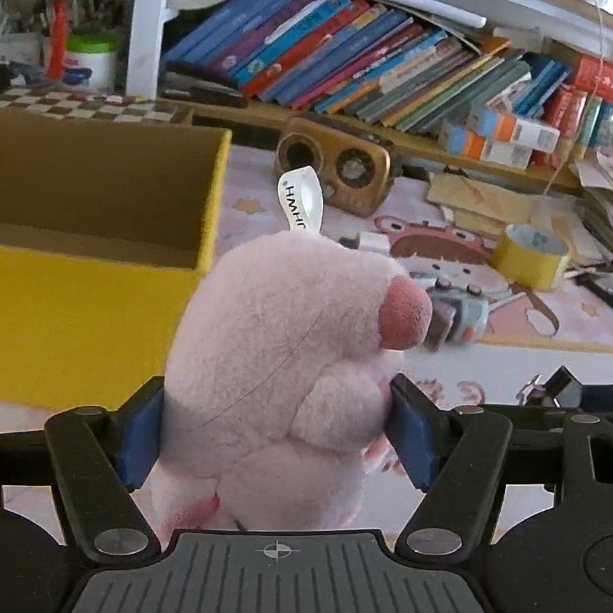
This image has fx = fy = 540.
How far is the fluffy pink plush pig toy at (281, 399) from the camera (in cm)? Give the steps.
Real size: about 5.6 cm
Endpoints: (166, 361), (383, 434)
Size in the image = sqrt((383 - 166)^2 + (434 - 361)^2) = 229 px
Distance from the camera = focal length * real size / size in the image = 540 * 5.6 / 229 = 13.2 cm
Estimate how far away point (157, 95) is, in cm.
72.8
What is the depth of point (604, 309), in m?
0.535
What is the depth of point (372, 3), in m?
0.714
